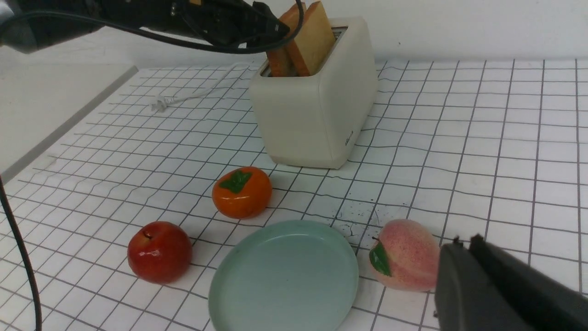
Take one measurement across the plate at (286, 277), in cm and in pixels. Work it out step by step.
True size ≈ 18.4 cm
Edges: (214, 275), (358, 275)
Size in pixels = 358 - 214 = 144 px
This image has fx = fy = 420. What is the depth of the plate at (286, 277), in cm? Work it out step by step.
Depth = focal length × true size / size in pixels = 420 × 18.4 / 144 = 53.7 cm
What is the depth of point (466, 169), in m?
0.587
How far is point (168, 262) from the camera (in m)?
0.530
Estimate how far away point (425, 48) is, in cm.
82.5
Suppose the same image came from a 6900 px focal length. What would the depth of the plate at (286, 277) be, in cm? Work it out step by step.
Depth = focal length × true size / size in pixels = 6900 × 18.4 / 144 = 881.7 cm
